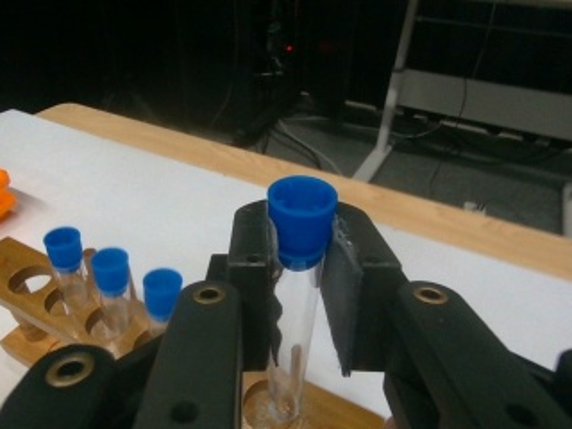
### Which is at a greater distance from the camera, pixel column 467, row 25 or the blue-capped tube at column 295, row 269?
pixel column 467, row 25

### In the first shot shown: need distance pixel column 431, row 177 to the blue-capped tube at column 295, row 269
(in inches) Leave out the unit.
68.3

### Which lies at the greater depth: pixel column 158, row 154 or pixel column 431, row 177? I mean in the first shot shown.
pixel column 431, row 177

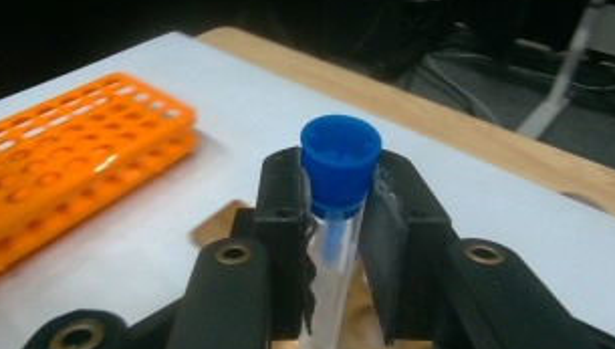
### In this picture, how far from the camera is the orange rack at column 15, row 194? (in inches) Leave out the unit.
12.0

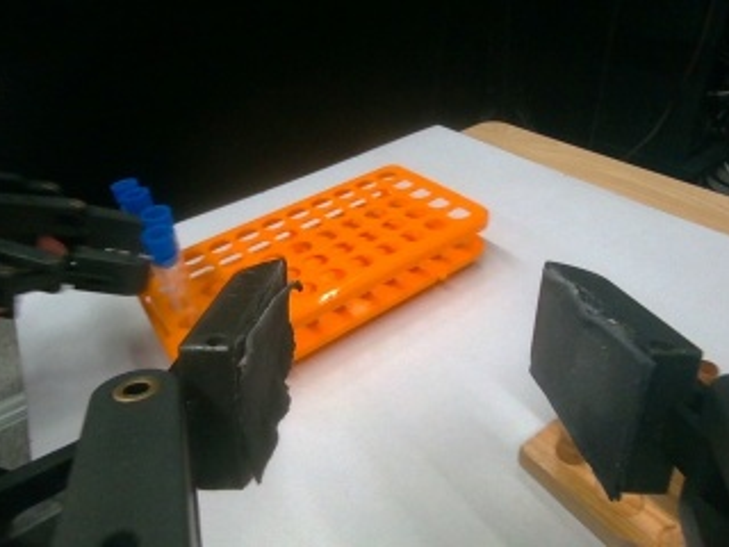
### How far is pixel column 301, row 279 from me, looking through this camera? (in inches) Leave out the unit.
12.9

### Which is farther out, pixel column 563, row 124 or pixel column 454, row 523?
pixel column 563, row 124

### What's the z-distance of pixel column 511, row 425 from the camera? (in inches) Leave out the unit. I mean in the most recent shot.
10.9

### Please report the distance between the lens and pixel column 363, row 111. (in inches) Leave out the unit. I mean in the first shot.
87.4

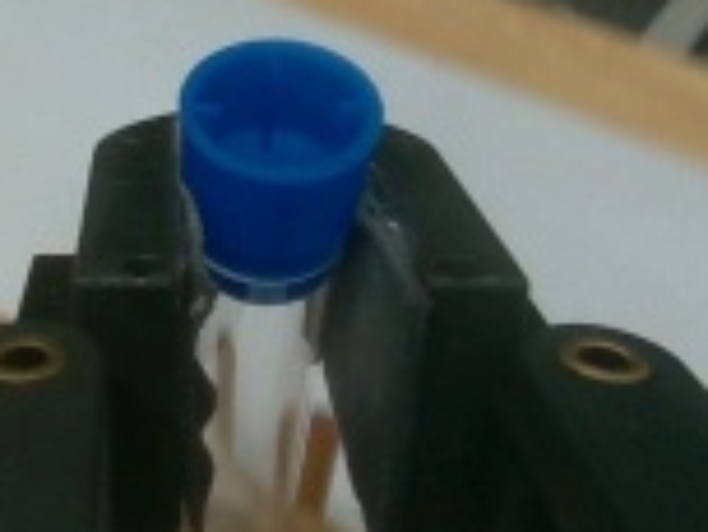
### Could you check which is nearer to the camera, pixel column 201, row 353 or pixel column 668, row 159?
pixel column 201, row 353

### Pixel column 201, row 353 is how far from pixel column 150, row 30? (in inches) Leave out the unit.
12.6

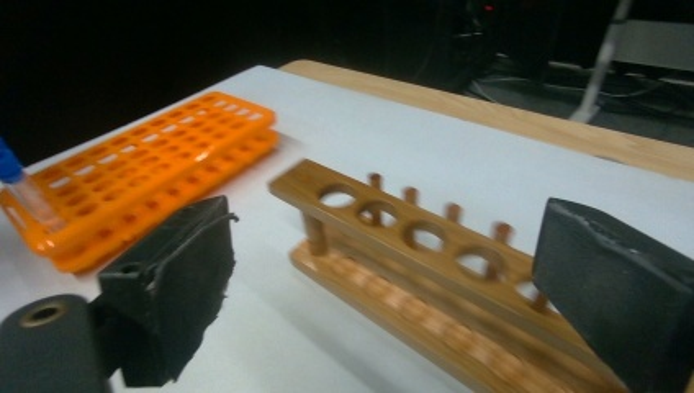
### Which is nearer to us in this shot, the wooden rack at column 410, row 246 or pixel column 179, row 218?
pixel column 179, row 218

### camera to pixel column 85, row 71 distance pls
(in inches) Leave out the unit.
36.3

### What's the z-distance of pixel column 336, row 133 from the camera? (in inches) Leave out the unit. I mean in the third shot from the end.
50.8

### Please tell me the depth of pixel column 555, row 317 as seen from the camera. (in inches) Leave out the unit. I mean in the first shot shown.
12.6

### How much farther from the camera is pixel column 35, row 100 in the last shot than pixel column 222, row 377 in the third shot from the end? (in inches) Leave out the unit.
30.7

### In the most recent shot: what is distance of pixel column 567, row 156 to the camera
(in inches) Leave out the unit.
14.0

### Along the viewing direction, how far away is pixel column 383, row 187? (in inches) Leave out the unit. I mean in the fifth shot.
13.7

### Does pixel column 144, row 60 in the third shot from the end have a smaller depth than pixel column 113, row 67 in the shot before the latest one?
No

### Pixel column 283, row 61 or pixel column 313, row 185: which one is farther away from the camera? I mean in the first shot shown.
pixel column 283, row 61

